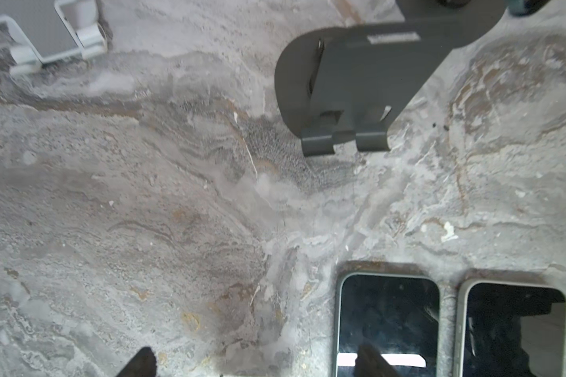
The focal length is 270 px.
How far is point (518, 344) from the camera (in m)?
0.19
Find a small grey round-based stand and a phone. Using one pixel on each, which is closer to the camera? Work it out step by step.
Small grey round-based stand: pixel (351, 74), depth ~ 11.5 cm
Phone: pixel (512, 316), depth ~ 18.8 cm
Compare the depths: 11.5 < 18.8
Closer to the camera: small grey round-based stand
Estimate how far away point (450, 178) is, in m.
0.20
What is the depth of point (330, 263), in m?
0.20
